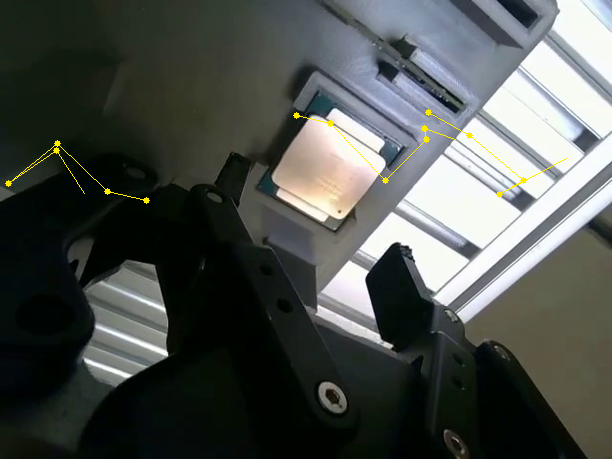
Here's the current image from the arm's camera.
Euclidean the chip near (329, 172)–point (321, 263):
64 mm
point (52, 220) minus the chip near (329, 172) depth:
-100 mm
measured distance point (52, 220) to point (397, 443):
78 mm
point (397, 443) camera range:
69 mm
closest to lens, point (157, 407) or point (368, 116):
point (157, 407)
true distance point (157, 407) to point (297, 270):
148 mm
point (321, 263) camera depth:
217 mm
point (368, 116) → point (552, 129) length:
98 mm
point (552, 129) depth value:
186 mm
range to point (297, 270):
204 mm
